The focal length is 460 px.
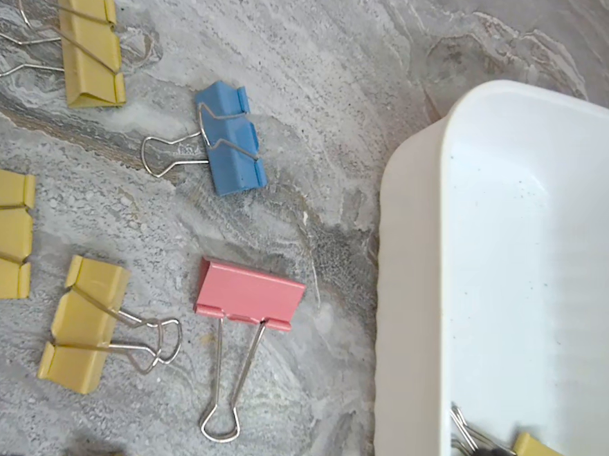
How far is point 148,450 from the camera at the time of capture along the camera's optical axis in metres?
0.210

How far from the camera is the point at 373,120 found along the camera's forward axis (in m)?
0.281

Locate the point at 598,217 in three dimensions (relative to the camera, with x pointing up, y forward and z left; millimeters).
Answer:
(7, 308, -175)

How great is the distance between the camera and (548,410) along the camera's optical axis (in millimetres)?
309

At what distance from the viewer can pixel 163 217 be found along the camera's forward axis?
221 millimetres

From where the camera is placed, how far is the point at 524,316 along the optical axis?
317 mm

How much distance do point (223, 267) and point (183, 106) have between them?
8.0 centimetres

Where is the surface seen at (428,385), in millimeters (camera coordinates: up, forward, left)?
(-62, 209, -51)

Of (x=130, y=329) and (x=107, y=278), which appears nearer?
(x=107, y=278)

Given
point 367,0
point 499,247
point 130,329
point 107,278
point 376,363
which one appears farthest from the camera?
point 499,247

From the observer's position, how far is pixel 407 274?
9.29 inches

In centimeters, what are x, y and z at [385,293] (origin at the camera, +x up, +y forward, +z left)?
(-3.2, 25.6, -4.1)

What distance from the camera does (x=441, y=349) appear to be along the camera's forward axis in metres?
0.203

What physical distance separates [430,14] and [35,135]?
24.7 centimetres

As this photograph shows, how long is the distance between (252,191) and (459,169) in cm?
13.9

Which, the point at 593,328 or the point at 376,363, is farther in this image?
the point at 593,328

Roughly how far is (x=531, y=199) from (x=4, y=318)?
0.317 meters

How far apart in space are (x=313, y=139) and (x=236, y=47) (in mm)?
63

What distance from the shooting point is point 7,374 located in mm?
186

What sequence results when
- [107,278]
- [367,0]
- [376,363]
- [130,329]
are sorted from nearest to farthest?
1. [107,278]
2. [130,329]
3. [376,363]
4. [367,0]

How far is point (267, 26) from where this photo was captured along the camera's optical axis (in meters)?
0.254

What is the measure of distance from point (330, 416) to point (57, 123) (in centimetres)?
19.5

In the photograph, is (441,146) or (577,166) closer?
(441,146)
